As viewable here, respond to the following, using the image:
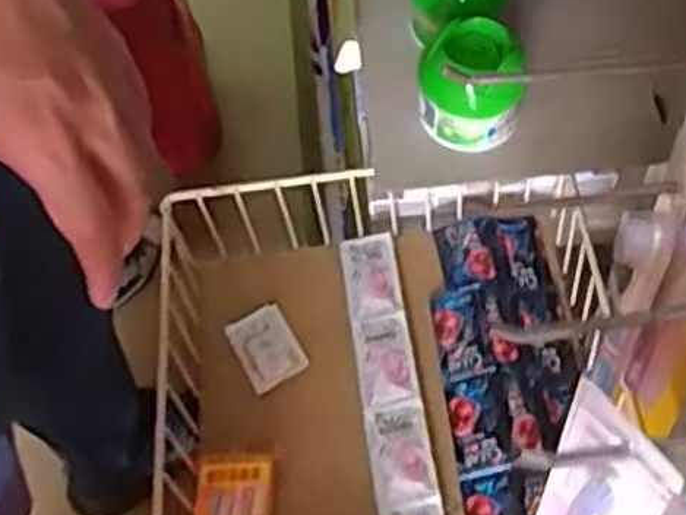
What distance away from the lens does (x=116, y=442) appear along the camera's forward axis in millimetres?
1075

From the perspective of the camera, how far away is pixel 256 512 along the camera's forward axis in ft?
2.344

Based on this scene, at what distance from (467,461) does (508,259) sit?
7.02 inches

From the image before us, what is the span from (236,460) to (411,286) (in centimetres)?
20.1

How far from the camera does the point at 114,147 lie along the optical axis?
39.9 cm

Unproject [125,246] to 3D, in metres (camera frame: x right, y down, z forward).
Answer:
(-0.089, -0.006, 0.414)

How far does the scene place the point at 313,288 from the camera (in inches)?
32.41

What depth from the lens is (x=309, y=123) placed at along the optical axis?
1.403 metres

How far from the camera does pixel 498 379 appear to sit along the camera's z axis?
2.471ft

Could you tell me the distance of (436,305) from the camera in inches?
31.51

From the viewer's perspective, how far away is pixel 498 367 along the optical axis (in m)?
0.757

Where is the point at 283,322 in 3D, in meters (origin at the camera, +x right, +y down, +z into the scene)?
(-0.045, 0.053, 0.810)

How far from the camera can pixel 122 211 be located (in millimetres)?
409

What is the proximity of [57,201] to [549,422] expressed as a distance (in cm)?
47.0

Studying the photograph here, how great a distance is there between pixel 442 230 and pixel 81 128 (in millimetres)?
483

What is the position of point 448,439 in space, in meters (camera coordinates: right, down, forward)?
(0.088, 0.143, 0.743)

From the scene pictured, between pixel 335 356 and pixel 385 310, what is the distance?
55 millimetres

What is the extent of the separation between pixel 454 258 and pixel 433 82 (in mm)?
294
